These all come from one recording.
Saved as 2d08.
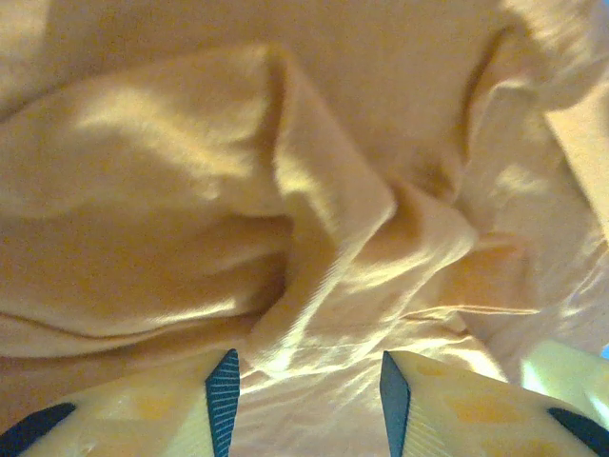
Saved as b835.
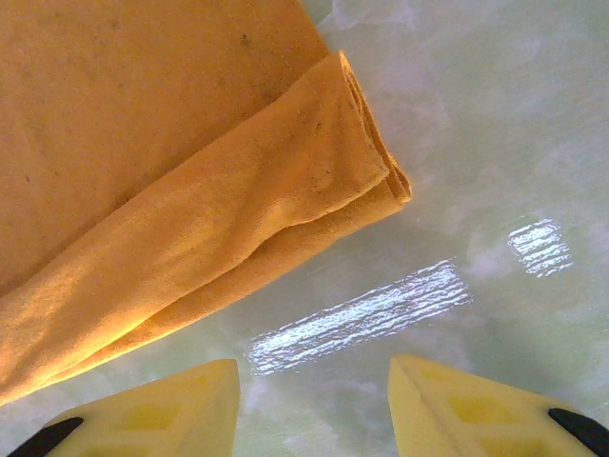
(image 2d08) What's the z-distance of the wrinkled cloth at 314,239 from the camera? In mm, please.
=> Maybe 95 mm.
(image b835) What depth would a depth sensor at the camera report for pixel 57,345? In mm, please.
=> It's roughly 166 mm from the lens.
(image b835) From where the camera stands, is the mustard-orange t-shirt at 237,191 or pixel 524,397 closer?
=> Pixel 524,397, it seems.
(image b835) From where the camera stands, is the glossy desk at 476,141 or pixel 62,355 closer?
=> The glossy desk at 476,141 is in front.
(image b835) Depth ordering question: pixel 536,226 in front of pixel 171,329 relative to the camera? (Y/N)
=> Y.
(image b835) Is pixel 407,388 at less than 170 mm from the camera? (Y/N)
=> Y.
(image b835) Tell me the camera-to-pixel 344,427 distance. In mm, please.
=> Pixel 344,427 sits about 165 mm away.
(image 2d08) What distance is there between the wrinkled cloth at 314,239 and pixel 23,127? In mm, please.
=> That's roughly 68 mm.
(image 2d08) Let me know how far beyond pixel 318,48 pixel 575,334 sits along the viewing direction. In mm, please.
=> That's about 248 mm.
